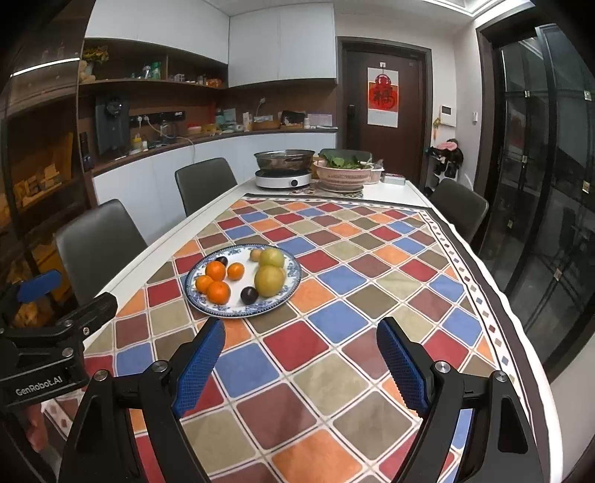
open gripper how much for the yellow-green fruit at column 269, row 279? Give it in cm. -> Probably around 4.7 cm.
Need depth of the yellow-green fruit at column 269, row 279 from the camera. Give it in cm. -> It's about 35.5 cm away.
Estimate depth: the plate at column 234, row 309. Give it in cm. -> Close to 34.2 cm.
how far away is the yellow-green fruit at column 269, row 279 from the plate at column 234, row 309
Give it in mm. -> Around 74 mm.
